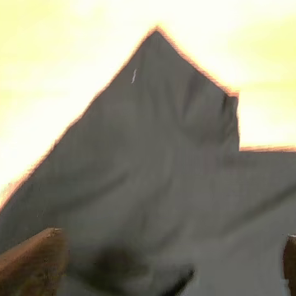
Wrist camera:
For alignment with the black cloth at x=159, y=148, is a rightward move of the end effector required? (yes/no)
No
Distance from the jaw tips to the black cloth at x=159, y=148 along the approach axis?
Roughly 7.8 in.
